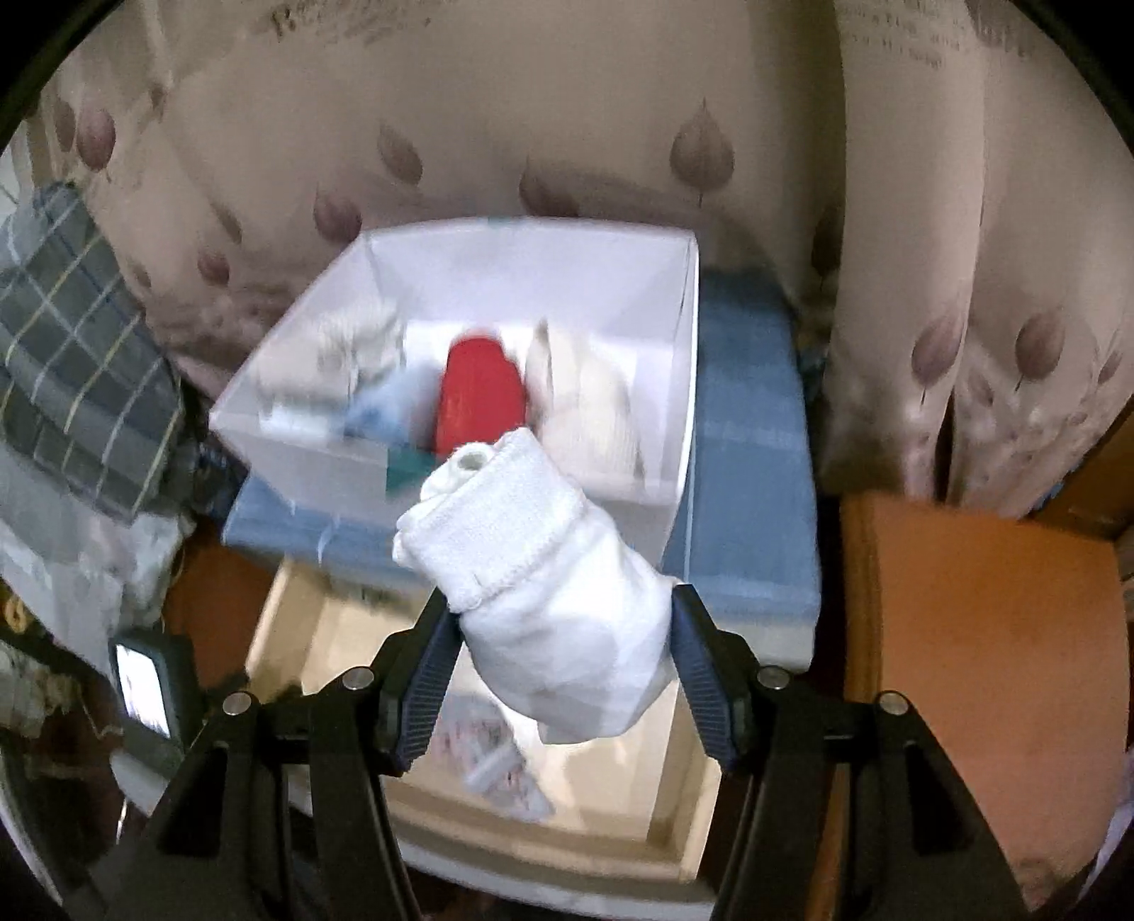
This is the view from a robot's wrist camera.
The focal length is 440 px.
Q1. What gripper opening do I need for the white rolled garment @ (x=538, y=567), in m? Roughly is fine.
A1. Approximately 0.05 metres.

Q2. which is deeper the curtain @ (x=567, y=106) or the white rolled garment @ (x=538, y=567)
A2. The curtain.

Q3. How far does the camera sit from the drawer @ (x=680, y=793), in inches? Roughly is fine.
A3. Approximately 11 inches.

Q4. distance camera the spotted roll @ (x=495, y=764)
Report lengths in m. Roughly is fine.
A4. Approximately 0.29 metres.

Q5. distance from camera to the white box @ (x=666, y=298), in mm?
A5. Approximately 331 millimetres.

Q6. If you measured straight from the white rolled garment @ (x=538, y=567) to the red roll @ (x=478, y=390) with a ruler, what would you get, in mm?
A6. Approximately 177 millimetres.

